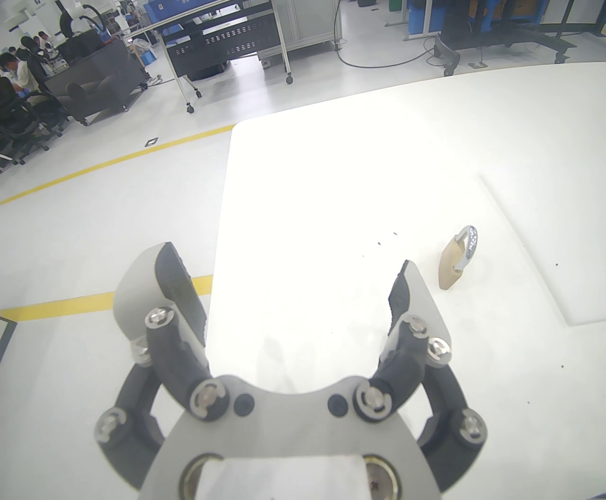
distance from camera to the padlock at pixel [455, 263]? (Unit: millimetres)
198
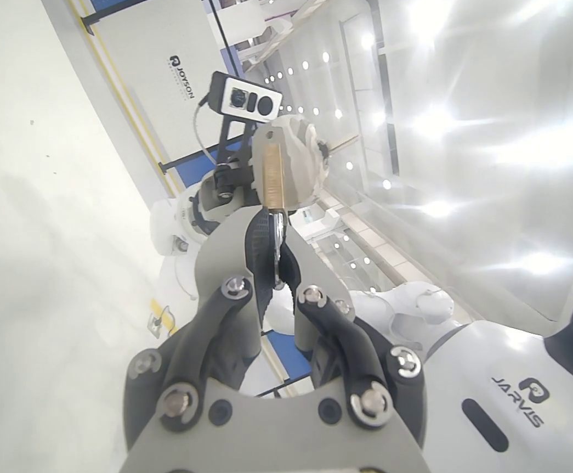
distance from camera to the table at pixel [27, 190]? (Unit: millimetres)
272
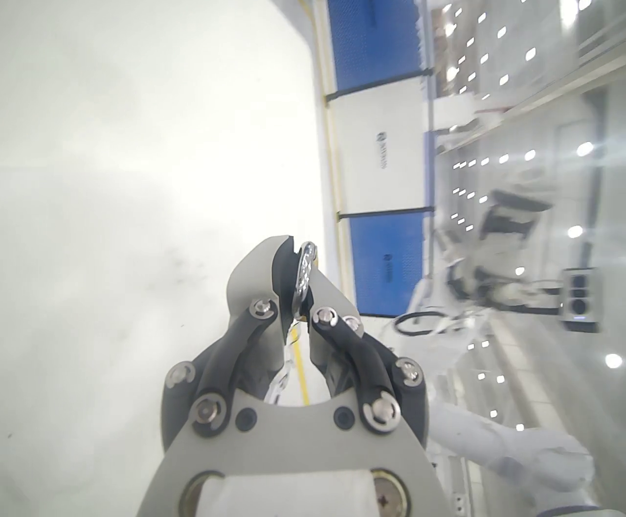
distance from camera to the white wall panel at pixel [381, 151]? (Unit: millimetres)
2656
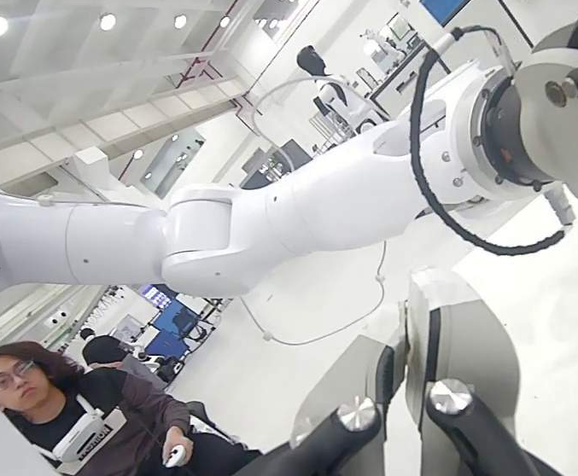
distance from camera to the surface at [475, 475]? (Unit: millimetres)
65
